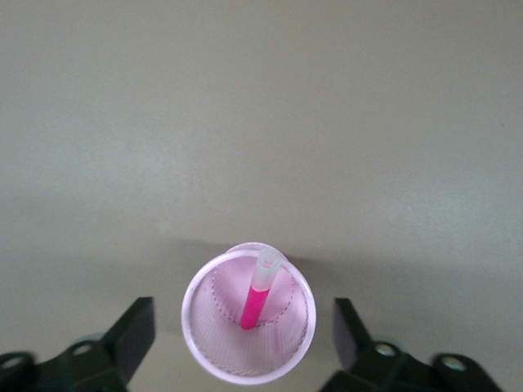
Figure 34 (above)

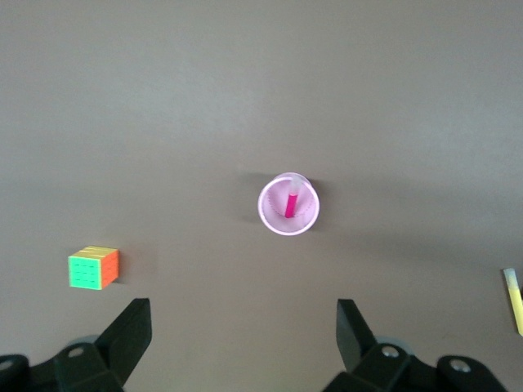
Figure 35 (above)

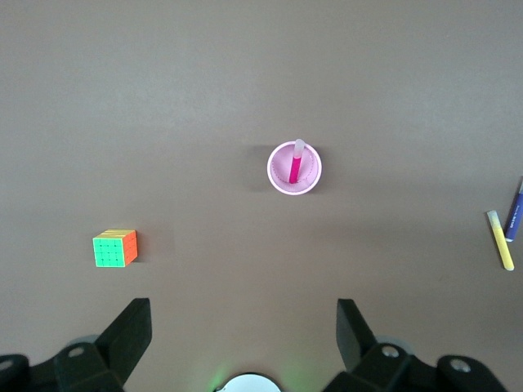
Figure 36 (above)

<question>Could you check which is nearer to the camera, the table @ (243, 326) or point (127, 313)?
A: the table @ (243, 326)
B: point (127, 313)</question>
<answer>B</answer>
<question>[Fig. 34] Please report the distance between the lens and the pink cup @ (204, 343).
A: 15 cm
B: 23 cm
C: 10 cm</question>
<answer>B</answer>
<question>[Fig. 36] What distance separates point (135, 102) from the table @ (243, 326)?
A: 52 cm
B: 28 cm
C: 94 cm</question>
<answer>A</answer>
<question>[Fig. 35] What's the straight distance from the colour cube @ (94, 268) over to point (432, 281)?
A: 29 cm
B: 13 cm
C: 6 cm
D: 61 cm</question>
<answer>D</answer>
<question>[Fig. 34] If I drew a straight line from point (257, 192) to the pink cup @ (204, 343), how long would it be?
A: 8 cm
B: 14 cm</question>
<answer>B</answer>
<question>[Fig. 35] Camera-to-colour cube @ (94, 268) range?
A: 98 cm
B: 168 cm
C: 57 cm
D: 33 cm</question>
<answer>C</answer>
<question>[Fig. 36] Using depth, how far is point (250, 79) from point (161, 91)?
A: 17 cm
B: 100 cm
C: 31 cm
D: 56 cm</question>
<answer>A</answer>
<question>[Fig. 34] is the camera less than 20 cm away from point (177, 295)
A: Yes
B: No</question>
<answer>B</answer>
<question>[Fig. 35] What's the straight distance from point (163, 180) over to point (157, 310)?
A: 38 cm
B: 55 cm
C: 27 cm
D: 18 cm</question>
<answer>C</answer>
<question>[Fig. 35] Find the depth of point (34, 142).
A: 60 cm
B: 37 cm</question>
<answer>A</answer>
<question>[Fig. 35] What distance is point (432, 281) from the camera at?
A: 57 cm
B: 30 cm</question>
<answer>A</answer>
